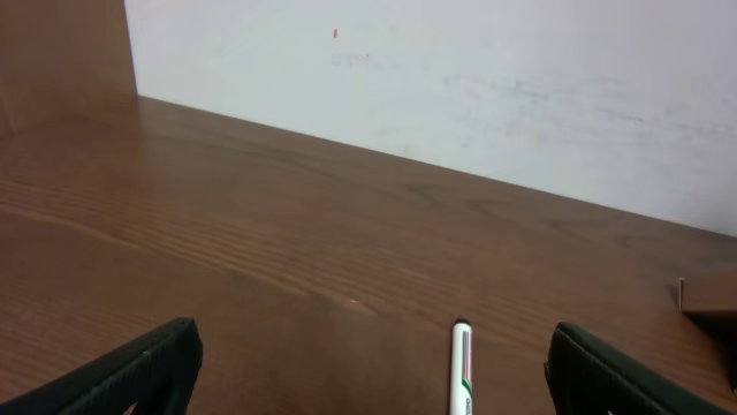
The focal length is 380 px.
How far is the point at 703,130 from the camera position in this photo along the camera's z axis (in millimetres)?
514

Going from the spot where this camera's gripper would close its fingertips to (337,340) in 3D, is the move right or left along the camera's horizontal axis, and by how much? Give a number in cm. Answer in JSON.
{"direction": "left", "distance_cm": 2.5}

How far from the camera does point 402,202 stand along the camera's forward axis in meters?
0.498

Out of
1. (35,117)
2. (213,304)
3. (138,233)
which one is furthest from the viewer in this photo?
(35,117)

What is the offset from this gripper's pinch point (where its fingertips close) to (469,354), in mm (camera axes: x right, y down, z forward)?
(77, 80, 195)

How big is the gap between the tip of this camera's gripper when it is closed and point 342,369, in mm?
198

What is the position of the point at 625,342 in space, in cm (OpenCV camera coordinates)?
(23.9, 12.6, 34.7)

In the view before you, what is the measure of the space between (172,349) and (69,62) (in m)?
0.644

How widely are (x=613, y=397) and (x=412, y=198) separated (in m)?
0.441

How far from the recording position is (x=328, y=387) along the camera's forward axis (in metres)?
0.260

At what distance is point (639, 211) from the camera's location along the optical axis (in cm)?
58.4

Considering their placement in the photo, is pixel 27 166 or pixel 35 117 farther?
pixel 35 117

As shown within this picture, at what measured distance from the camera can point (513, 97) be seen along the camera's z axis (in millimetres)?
544

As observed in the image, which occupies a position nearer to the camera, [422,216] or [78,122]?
[422,216]

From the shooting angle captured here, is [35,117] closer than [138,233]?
No

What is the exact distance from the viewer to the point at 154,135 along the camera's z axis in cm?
54.2

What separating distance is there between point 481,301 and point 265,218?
0.245 m

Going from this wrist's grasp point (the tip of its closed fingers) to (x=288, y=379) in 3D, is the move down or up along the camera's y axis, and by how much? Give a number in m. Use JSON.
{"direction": "down", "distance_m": 0.086}

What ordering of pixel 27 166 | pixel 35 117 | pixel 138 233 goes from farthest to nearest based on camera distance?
1. pixel 35 117
2. pixel 27 166
3. pixel 138 233

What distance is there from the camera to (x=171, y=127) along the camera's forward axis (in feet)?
1.885

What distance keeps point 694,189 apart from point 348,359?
1.924ft

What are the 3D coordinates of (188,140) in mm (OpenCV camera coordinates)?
(-270, -101, 550)

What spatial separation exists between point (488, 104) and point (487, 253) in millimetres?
244

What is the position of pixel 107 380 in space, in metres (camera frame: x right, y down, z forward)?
(-0.046, 0.030, 0.064)

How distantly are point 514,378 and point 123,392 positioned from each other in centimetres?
29.3

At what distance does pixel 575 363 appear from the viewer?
82 millimetres

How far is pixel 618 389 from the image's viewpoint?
6.9 cm
